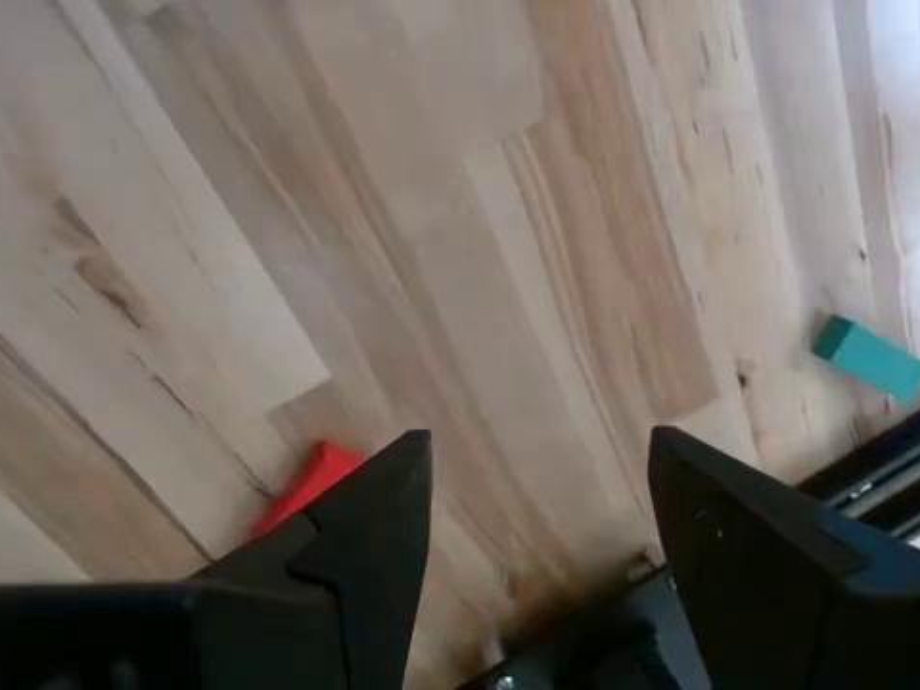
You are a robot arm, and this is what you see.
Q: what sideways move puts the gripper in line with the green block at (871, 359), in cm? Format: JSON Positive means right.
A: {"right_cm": 20.2}
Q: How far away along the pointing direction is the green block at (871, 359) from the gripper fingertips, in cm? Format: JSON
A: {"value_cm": 22.4}
